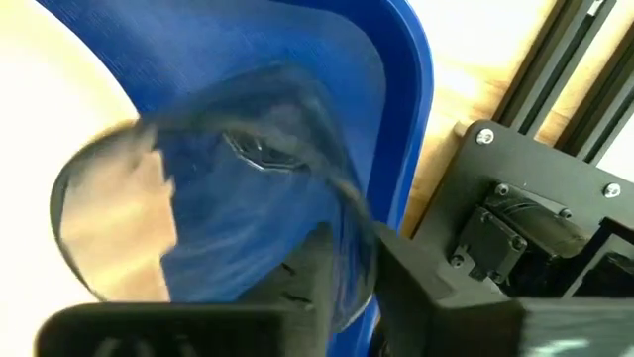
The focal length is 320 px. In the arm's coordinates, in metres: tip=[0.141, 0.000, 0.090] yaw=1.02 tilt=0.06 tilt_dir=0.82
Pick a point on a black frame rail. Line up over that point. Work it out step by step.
Black frame rail: pixel (576, 20)
Going straight down, the gripper lands at: (329, 152)
Gap right in the picture ~ 0.134 m
Gap up in the picture ~ 0.075 m
Picture right, in the arm's axes = (cos(yaw), sin(yaw)) = (cos(1.02), sin(1.02)) = (0.523, 0.852)
Picture up, in the arm's axes = (-sin(yaw), cos(yaw)) = (-0.852, 0.523)
Move = gap right * picture right + gap up * picture up = 0.134 * (0.523, 0.852) + 0.075 * (-0.852, 0.523) = (0.006, 0.153) m
Goal = tip + move = (0.141, 0.000) + (0.006, 0.153) = (0.147, 0.153) m
Distance to move = sqrt(0.006**2 + 0.153**2) = 0.153 m
Lined up already (within 0.02 m)? 0.153 >= 0.02, so no
